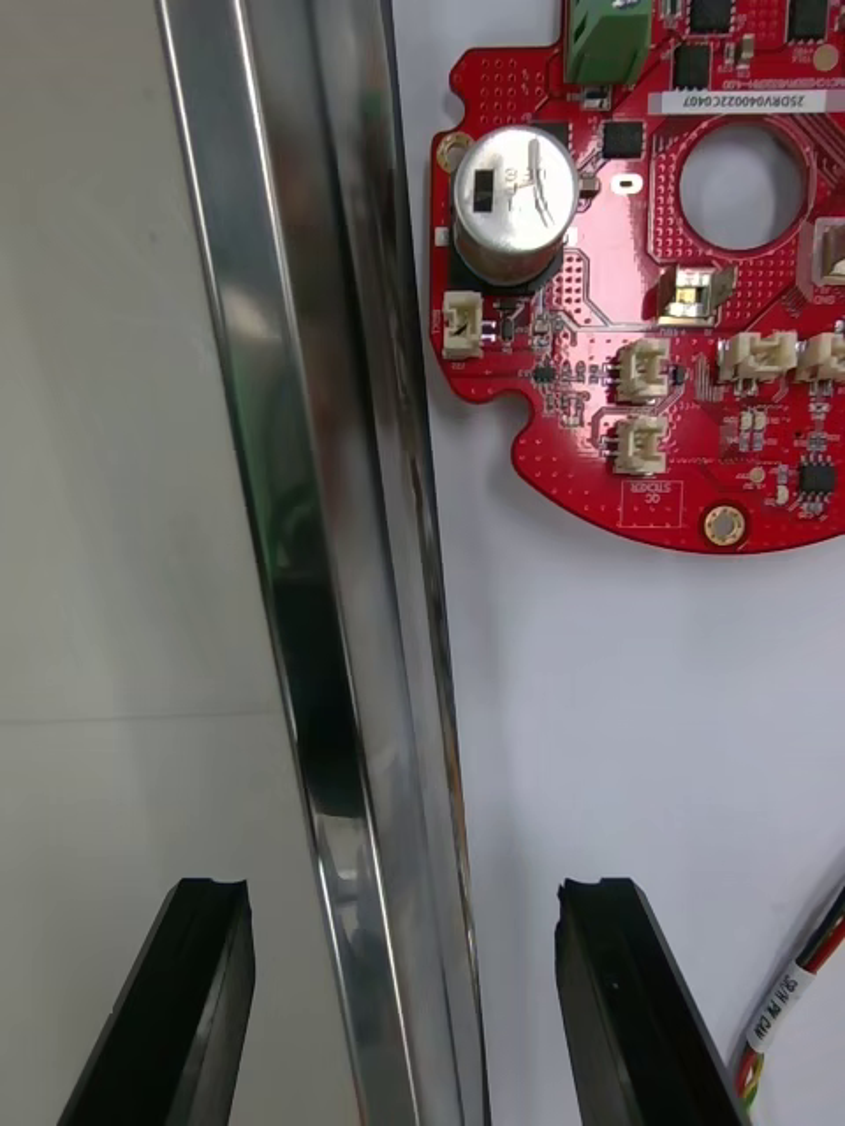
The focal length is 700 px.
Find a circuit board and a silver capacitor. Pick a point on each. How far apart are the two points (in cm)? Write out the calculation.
Circuit board: pixel (646, 377), depth ≈ 9.9 cm
Silver capacitor: pixel (511, 204), depth ≈ 8.7 cm
Difference across the image ≈ 2.8 cm
Depth difference = 9.9 - 8.7 = 1.2 cm
Total distance = √(difference across the image² + depth difference²) = √(2.8² + 1.2²) = 3.0 cm
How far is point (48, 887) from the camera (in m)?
0.157
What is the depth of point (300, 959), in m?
0.156
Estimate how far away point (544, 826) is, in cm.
14.0
